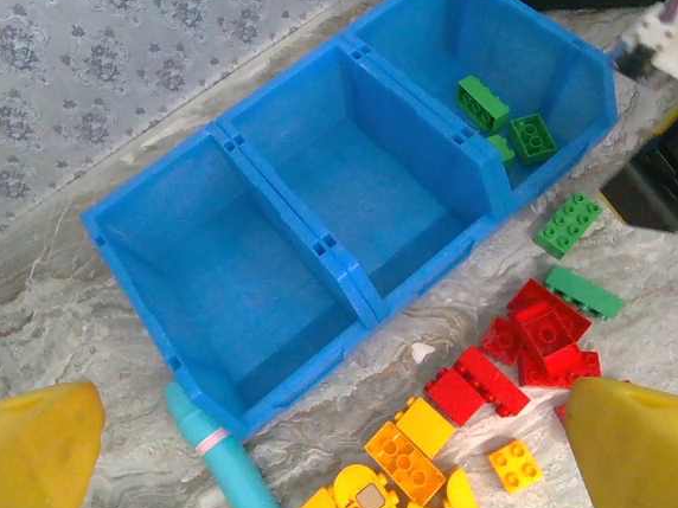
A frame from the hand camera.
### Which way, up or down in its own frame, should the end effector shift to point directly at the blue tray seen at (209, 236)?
Down

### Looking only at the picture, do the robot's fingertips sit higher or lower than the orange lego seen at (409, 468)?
Higher

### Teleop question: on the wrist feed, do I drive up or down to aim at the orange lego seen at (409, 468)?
Down

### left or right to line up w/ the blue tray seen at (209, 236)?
Left

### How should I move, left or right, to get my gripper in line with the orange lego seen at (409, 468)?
Right

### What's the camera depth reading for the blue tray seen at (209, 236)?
515 millimetres

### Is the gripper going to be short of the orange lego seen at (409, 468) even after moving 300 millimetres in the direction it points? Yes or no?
No

